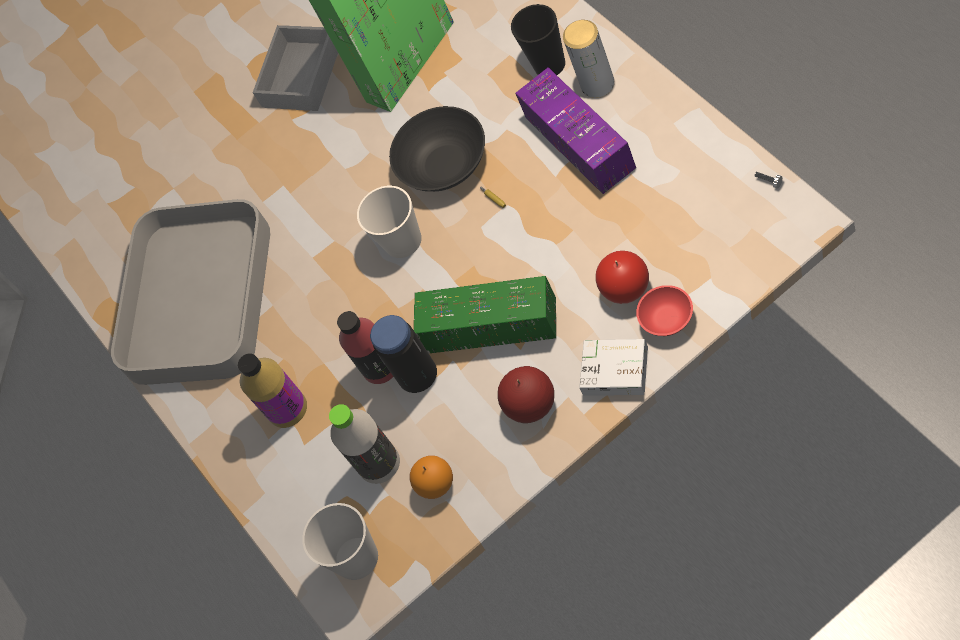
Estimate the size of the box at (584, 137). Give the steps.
Physical size ≈ 20.9 cm
Endpoints: (528, 83), (624, 176)
Size in the image = √((624 − 528)² + (176 − 83)²) = 134 px
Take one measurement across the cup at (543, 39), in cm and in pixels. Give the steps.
Physical size ≈ 6.3 cm
Endpoints: (519, 44), (559, 36)
Size in the image = √((559 − 519)² + (44 − 36)²) = 41 px
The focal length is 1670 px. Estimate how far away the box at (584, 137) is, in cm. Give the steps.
Distance from the camera = focal length × physical size / size in the image = 1670 × 20.9 / 134 = 260.5 cm
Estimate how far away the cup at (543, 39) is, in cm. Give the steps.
Distance from the camera = focal length × physical size / size in the image = 1670 × 6.3 / 41 = 256.6 cm
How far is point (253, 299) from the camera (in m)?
2.52
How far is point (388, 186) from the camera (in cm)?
247.7
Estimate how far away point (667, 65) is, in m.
3.41
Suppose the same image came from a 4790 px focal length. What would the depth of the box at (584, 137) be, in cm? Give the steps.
Distance from the camera = focal length × physical size / size in the image = 4790 × 20.9 / 134 = 747.1 cm
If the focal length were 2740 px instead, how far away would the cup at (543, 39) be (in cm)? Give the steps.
Distance from the camera = focal length × physical size / size in the image = 2740 × 6.3 / 41 = 421.0 cm
